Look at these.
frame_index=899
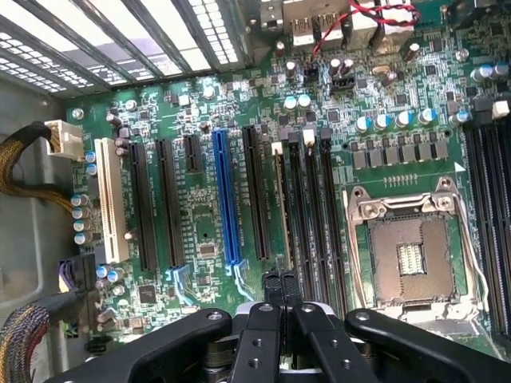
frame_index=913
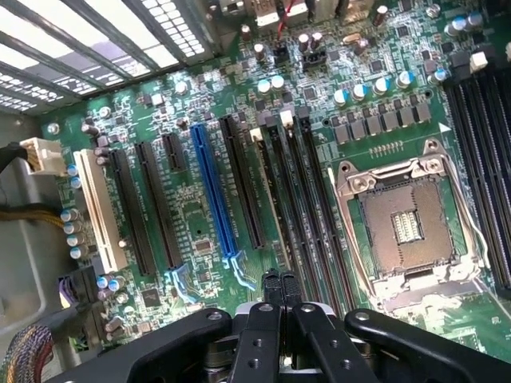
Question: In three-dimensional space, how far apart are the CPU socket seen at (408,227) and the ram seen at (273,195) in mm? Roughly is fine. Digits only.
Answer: 90

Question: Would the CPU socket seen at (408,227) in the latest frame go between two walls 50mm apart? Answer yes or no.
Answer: no

